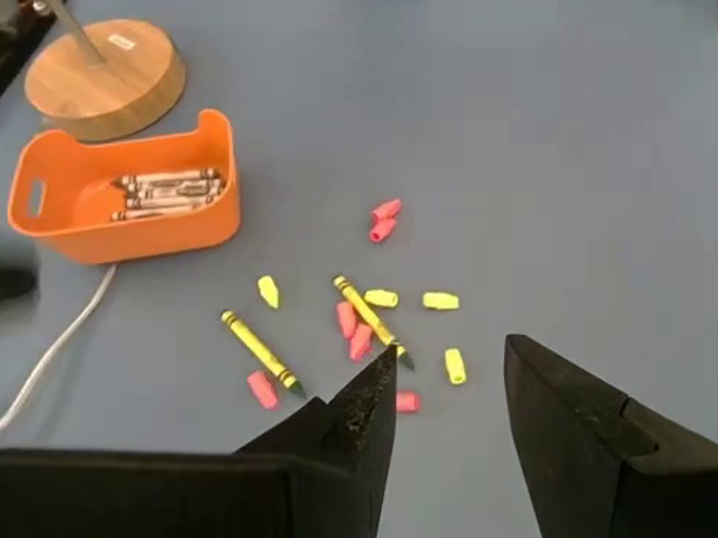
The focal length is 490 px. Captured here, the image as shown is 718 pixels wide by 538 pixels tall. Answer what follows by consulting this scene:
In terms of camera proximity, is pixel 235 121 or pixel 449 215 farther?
pixel 235 121

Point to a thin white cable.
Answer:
[42, 368]

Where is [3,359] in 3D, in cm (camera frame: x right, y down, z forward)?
(-26.2, 6.7, 37.5)

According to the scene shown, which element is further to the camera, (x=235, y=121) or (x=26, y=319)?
(x=235, y=121)

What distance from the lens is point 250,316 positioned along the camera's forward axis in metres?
0.367

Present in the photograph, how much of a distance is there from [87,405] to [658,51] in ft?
1.895

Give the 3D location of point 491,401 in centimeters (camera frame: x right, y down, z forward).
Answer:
(8.8, 8.8, 31.5)

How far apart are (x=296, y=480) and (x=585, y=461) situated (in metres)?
0.047

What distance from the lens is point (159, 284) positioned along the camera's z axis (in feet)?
1.278

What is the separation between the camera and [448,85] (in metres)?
0.456

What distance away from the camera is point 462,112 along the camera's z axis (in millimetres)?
437

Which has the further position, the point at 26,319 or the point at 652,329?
the point at 26,319

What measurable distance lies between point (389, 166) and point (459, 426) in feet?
0.732

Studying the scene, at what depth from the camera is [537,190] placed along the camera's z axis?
1.273 ft

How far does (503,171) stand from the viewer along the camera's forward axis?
40.2cm

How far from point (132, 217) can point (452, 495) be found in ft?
1.051

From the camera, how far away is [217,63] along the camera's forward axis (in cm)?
51.0

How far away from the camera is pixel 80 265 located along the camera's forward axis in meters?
0.407
